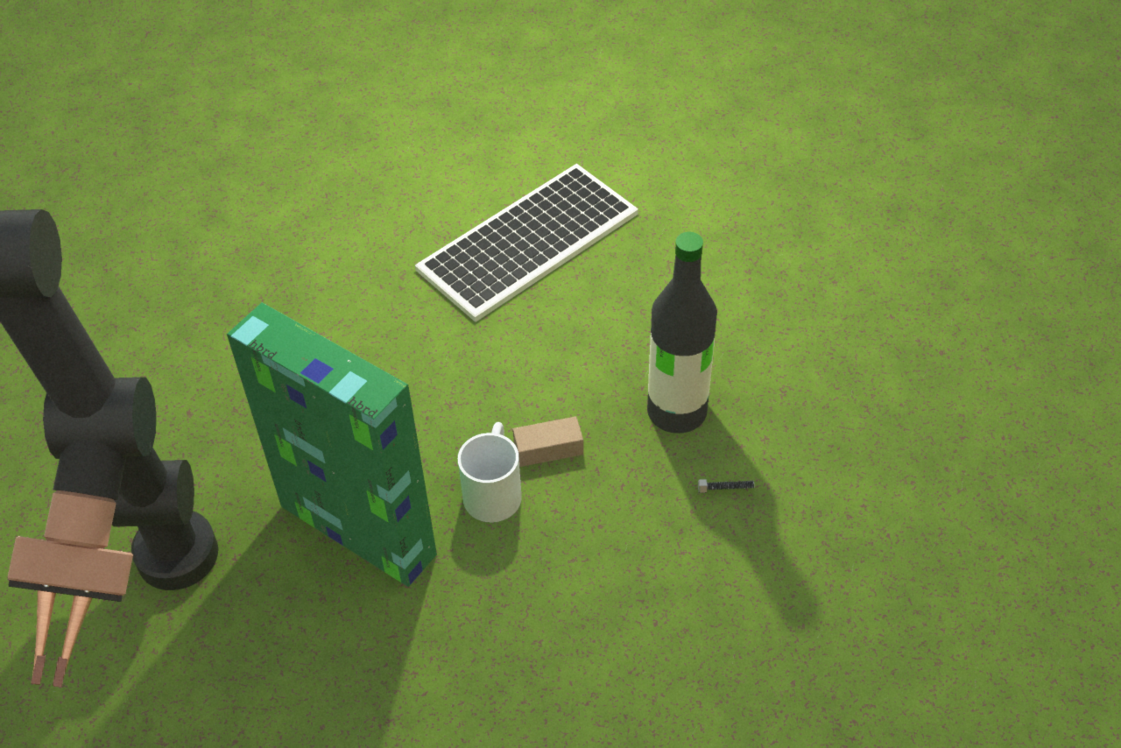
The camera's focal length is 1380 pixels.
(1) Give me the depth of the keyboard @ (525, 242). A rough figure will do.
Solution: It's 1.9 m away.
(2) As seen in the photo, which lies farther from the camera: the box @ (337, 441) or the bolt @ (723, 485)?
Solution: The bolt.
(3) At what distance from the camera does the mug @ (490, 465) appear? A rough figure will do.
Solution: Maybe 1.7 m.
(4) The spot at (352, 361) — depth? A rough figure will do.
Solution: Approximately 1.4 m.
